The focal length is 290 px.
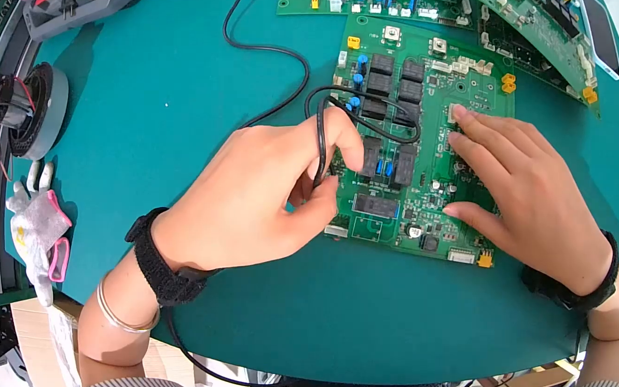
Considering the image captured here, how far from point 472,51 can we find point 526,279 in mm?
218

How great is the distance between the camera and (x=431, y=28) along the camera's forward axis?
0.743 ft

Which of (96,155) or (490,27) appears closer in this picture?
(490,27)

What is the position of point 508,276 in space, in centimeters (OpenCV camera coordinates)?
(17.4, 7.6, 20.0)

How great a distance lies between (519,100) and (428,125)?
0.354ft

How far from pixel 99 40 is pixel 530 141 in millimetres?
478

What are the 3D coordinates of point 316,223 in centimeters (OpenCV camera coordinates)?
(0.4, 1.7, 16.4)

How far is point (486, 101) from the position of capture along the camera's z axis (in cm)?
21.5

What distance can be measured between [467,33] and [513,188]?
176mm

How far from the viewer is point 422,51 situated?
0.223 meters

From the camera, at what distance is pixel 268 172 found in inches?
5.43

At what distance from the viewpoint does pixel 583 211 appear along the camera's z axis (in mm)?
134

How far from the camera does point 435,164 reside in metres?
0.218

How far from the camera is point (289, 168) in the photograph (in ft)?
0.467

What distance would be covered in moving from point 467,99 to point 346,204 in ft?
0.476

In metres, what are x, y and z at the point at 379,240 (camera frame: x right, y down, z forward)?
(0.053, 0.036, 0.212)

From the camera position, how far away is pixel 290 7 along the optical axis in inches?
9.35

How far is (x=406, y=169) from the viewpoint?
19.3 centimetres

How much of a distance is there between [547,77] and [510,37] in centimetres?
6.1
